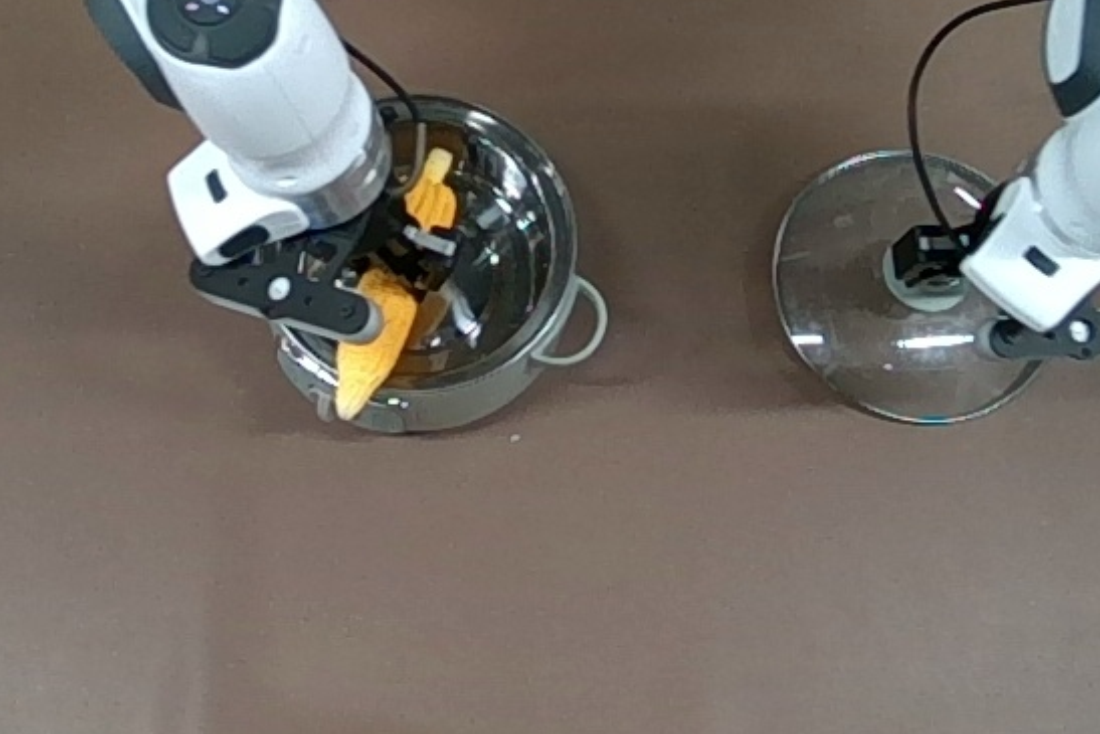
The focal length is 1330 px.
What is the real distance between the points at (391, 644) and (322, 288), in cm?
37.9
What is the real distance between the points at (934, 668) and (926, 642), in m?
0.02
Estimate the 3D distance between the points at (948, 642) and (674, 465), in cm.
23.8
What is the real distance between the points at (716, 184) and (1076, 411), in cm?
33.7
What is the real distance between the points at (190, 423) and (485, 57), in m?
0.41
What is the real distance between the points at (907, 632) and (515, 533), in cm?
30.4
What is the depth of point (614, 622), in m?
1.01
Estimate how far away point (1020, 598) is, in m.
1.01
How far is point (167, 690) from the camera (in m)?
1.00
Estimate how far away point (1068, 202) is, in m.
0.77
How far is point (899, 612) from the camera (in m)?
1.01
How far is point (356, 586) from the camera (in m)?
1.03
